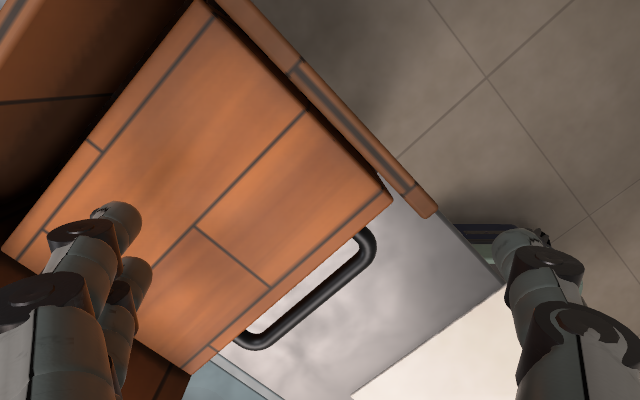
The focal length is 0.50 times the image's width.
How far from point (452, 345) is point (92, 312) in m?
0.264

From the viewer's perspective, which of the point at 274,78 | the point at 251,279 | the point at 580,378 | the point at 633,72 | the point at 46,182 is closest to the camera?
the point at 580,378

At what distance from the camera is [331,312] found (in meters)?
0.254

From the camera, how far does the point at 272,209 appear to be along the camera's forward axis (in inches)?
6.11

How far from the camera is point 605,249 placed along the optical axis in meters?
1.136

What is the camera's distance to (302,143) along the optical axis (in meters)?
0.145

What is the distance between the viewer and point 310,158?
0.482 ft

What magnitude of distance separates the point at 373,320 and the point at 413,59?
0.845 metres

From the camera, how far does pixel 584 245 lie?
112.9 cm

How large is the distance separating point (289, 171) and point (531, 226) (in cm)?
119.8

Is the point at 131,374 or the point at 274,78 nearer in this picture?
the point at 274,78

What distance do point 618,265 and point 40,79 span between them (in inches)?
62.16

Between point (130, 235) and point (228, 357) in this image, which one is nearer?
point (130, 235)

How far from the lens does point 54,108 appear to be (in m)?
0.151

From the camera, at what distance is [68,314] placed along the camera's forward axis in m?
0.062

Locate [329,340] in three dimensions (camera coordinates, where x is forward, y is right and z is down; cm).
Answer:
(26.3, 0.8, 11.2)

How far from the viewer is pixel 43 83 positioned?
131mm

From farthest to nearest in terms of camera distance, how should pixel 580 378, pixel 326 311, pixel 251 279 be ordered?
pixel 326 311 → pixel 251 279 → pixel 580 378

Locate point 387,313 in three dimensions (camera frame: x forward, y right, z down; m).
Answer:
(0.255, 0.052, 0.088)

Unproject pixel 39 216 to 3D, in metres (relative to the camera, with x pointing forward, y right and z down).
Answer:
(0.154, -0.132, 0.008)

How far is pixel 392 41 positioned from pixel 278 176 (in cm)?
88.5

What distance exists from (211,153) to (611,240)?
1441mm

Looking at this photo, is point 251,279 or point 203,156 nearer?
point 203,156
